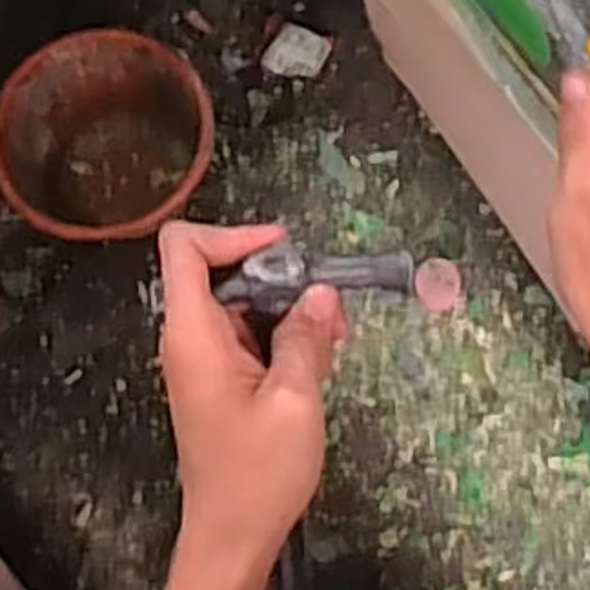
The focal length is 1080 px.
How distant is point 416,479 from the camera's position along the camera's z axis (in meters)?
1.44

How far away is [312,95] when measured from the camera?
1.56 m

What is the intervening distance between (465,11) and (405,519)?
34.16 inches

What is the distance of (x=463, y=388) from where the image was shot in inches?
57.41

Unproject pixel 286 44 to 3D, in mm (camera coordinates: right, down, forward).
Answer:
(-13, -368, 1567)

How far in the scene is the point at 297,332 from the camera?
17.03 inches

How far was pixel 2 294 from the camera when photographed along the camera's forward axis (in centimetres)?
153.1

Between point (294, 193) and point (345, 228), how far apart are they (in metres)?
0.09

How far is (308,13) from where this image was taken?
1.57m

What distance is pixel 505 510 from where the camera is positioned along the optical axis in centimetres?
142.4

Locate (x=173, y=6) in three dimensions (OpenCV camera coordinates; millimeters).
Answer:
(-174, -414, 1534)

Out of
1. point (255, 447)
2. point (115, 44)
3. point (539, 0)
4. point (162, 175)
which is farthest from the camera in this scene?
point (162, 175)

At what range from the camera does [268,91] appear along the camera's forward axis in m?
1.56

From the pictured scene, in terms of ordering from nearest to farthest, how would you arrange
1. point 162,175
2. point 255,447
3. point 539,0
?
point 255,447, point 539,0, point 162,175

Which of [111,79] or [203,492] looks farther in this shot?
[111,79]

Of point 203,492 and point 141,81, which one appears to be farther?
point 141,81

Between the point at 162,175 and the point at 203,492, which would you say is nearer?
the point at 203,492

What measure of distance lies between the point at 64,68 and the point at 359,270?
43.58 inches

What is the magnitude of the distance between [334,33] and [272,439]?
4.055 feet

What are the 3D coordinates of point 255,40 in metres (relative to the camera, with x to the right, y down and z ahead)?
(-0.058, -0.373, 1.568)

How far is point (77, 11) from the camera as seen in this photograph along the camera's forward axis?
1648 millimetres

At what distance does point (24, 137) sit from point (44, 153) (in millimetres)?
41

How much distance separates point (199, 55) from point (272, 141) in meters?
0.17
